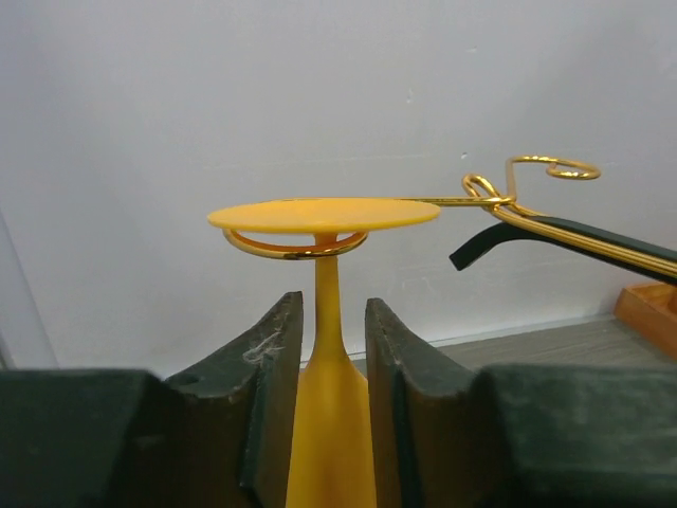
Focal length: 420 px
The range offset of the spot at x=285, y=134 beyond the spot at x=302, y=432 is 237 millimeters.
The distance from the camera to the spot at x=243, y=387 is 66 millimeters.
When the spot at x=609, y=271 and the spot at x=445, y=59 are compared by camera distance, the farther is the spot at x=609, y=271.
